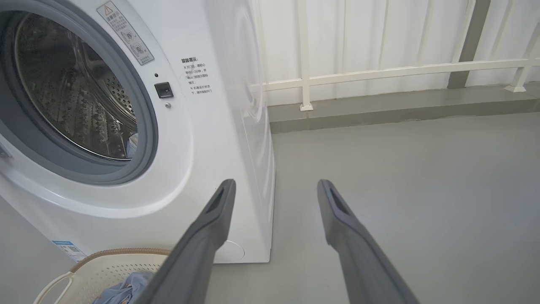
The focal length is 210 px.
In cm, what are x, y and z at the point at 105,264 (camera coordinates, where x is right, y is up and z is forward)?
(-38.9, -27.0, 47.4)

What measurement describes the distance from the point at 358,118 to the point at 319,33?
45.2cm

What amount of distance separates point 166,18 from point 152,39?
0.041m

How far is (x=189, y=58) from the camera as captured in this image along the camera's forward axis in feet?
0.845

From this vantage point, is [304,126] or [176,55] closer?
[176,55]

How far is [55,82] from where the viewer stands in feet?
1.692

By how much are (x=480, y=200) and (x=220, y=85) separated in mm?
788

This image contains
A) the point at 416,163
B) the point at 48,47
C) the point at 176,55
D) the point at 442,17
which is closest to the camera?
the point at 176,55

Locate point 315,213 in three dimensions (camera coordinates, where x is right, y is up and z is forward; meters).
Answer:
(0.143, -0.194, 0.645)

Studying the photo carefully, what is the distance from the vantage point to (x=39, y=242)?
65.4 centimetres

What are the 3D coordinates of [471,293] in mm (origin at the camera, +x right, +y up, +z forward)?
(419, -296, 401)

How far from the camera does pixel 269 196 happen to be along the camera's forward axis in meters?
0.606

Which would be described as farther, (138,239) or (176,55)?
(138,239)

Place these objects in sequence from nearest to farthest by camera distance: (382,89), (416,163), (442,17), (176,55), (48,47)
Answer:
(176,55)
(48,47)
(416,163)
(442,17)
(382,89)

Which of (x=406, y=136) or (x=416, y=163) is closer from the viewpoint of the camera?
(x=416, y=163)

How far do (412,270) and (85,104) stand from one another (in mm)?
975

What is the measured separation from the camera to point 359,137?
0.959 meters

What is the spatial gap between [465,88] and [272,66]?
1.069 metres

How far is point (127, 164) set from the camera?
0.386 m

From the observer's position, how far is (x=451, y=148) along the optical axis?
2.632 feet

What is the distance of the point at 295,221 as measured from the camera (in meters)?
0.628

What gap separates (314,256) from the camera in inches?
20.86

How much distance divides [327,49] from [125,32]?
948 millimetres
